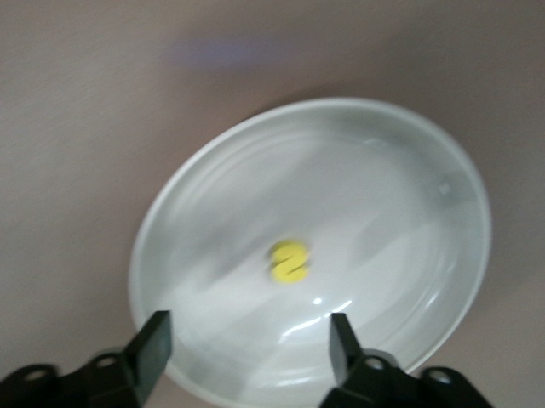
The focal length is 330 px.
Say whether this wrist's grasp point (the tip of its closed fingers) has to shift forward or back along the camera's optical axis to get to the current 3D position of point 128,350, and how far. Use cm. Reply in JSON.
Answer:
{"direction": "back", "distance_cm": 4.5}

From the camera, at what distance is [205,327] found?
198 millimetres

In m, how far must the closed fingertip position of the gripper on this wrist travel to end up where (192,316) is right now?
0.047

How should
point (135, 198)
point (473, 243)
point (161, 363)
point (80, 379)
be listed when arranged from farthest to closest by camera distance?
point (473, 243), point (135, 198), point (161, 363), point (80, 379)

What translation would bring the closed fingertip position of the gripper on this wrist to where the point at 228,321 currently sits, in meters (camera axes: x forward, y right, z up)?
(0.039, -0.018, -0.012)

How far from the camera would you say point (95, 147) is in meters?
0.160

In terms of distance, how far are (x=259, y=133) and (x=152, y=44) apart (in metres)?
0.063

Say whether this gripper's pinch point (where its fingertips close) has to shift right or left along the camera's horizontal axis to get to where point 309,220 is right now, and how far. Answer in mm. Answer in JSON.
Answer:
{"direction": "right", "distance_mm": 31}

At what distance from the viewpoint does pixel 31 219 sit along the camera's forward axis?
0.552 ft

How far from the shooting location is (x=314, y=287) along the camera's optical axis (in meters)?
0.206

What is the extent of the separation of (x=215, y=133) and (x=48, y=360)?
0.175m

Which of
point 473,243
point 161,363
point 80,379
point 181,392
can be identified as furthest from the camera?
point 181,392

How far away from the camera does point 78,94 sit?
151 mm

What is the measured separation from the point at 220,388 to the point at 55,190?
147 mm

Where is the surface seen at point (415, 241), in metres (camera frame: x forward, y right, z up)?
(0.202, 0.087, -0.023)

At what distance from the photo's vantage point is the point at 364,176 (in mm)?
181

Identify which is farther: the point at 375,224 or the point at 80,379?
the point at 375,224

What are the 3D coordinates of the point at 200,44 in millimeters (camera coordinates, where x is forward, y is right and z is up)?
(151, -34, 74)

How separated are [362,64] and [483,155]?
0.315 feet

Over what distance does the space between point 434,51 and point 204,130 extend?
125 millimetres

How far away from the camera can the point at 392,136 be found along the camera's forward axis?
0.543 ft

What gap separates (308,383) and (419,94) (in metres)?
0.198

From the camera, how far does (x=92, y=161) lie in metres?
0.163

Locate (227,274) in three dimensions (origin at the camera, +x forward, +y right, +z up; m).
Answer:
(0.191, -0.027, -0.040)

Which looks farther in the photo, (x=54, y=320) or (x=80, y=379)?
(x=54, y=320)

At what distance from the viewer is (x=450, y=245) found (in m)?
0.200
